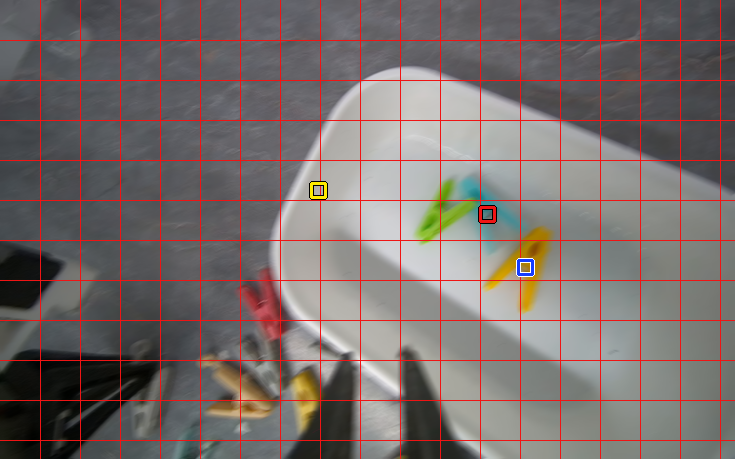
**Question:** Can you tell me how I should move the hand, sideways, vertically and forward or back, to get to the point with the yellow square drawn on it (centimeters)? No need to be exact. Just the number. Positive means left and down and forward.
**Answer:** (4, -3, 11)

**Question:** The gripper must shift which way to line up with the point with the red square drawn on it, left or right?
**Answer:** right

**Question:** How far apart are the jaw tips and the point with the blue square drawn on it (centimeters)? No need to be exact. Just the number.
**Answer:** 14

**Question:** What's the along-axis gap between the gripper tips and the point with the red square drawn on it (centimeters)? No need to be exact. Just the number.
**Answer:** 12

